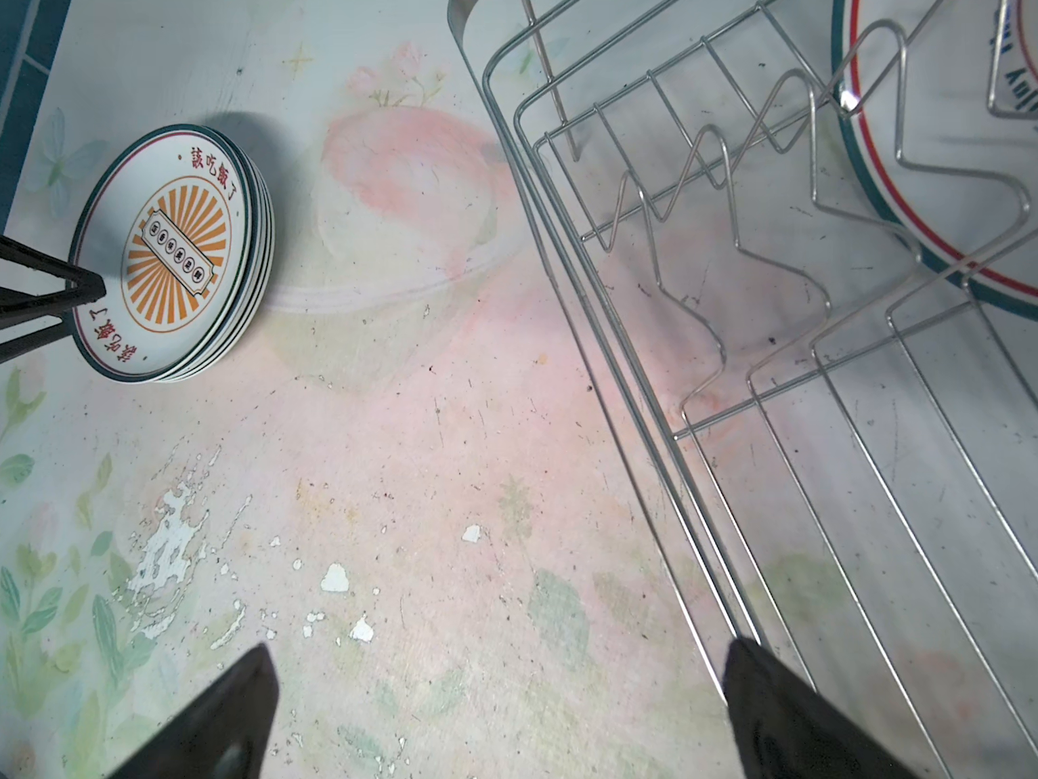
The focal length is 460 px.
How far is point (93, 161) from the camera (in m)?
0.43
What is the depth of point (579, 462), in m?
0.26
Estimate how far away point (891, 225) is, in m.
0.22
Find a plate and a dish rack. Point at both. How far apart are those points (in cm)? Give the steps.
Plate: pixel (165, 232), depth ~ 34.2 cm
Dish rack: pixel (874, 441), depth ~ 21.8 cm
Difference across the image ~ 44.9 cm
Depth difference = 34.2 - 21.8 = 12.4 cm
Distance = sqrt(difference across the image**2 + depth difference**2) = sqrt(44.9**2 + 12.4**2) = 46.6 cm
